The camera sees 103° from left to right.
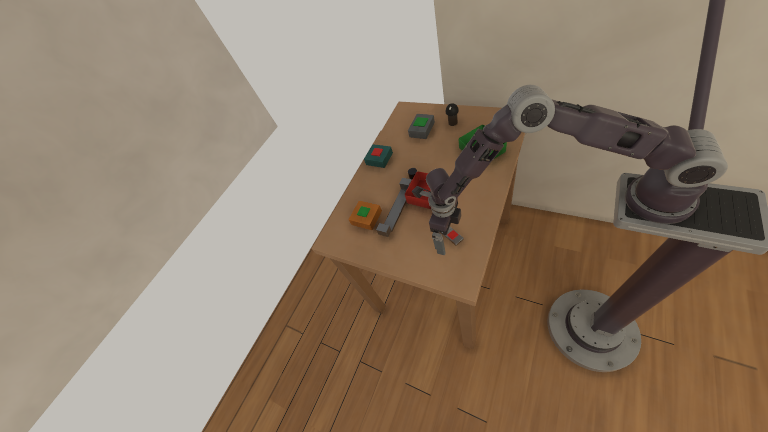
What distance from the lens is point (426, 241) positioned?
1.030 metres

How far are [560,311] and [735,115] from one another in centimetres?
97.6

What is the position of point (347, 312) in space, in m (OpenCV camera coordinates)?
(-0.212, 0.562, 1.787)

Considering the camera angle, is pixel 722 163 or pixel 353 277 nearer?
pixel 722 163

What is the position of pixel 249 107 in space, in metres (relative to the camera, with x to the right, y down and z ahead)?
(-1.197, -0.966, 2.734)

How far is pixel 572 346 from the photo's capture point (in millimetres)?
1385

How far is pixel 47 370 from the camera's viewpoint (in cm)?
187.9

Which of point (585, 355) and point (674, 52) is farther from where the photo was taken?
point (585, 355)

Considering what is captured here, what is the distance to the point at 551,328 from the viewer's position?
1.445m

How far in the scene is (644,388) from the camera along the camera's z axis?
128.0cm

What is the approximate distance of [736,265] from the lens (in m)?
1.445

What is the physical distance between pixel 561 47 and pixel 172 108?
240.6cm

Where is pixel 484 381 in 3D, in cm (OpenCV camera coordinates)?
(46.8, 77.1, 143.2)

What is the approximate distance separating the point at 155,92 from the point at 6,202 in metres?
0.993

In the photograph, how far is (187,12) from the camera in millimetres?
2141

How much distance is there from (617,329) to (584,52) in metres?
1.065

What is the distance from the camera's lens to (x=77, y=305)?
194.2 centimetres

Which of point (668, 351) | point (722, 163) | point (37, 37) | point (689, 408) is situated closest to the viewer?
point (722, 163)

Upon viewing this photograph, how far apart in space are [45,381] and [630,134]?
3078 mm

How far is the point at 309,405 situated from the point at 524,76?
1.821 meters

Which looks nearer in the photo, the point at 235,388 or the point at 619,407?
the point at 619,407

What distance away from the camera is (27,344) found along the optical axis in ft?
5.821

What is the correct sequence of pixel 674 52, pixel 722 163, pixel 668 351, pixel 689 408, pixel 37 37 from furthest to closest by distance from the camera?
pixel 37 37
pixel 668 351
pixel 689 408
pixel 674 52
pixel 722 163
